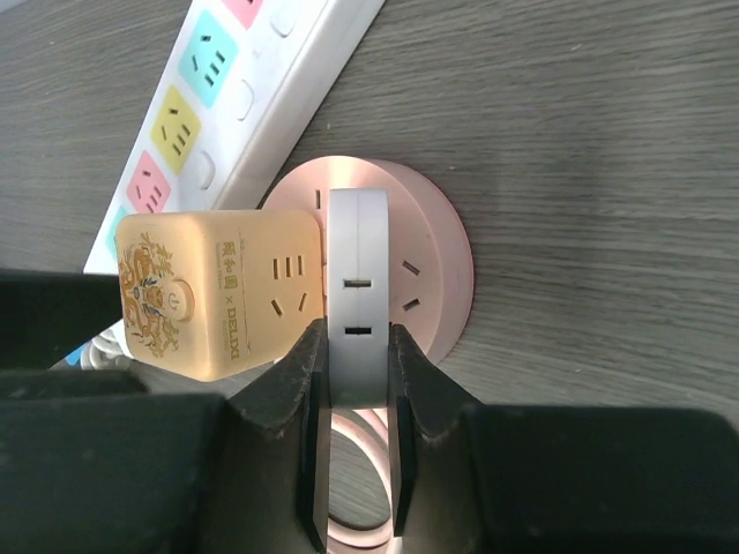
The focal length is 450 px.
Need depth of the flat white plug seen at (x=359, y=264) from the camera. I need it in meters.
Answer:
The flat white plug seen at (x=359, y=264) sits about 0.125m away.
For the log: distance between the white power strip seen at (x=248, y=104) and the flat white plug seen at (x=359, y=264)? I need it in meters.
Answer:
~0.118m
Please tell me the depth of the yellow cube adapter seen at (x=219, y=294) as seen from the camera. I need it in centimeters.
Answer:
The camera is 14.3cm from the yellow cube adapter seen at (x=219, y=294).
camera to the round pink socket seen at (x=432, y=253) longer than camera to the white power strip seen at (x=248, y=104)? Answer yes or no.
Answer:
no
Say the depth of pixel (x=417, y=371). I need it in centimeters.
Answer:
9.8cm.
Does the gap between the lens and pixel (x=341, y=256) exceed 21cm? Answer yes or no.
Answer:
no
